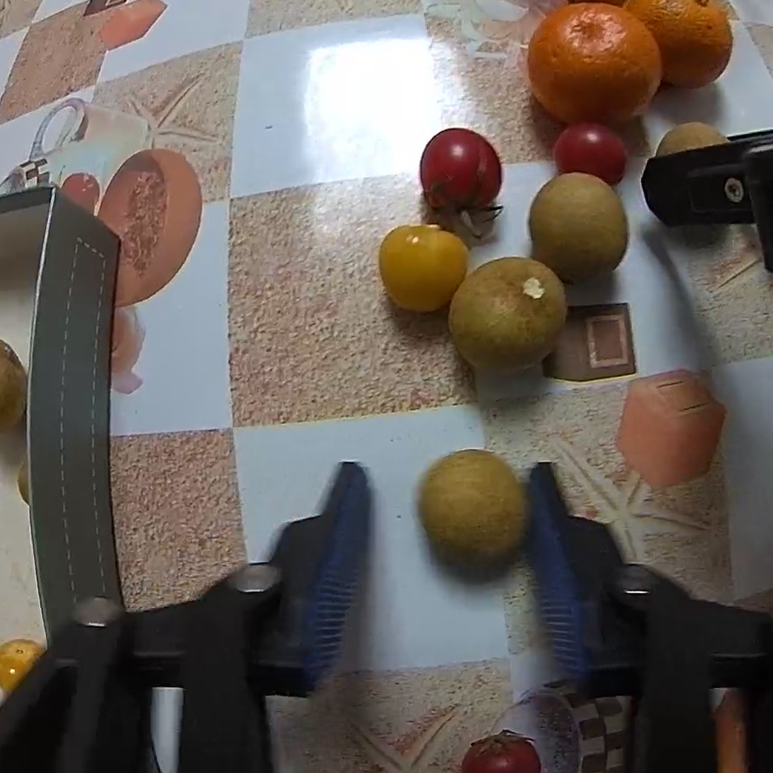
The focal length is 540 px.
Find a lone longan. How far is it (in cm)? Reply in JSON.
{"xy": [472, 508], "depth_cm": 10.6}
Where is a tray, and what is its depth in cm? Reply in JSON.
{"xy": [72, 346], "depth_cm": 11.5}
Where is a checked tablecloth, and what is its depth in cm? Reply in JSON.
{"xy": [302, 301], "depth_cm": 13.7}
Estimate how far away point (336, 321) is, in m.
0.136
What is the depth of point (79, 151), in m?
0.150
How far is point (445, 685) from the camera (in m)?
0.116
